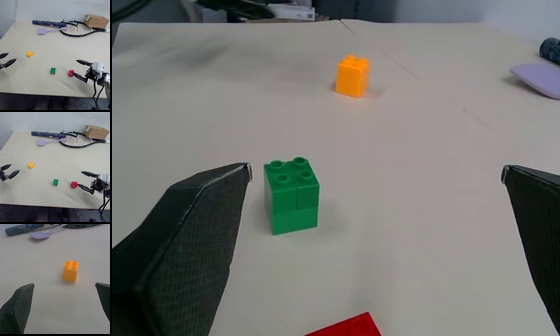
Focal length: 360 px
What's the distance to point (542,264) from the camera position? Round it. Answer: 8 cm
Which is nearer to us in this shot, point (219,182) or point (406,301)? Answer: point (219,182)
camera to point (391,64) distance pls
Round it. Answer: 54 cm
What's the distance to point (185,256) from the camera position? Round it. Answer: 7 cm
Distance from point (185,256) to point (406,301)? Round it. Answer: 16 cm
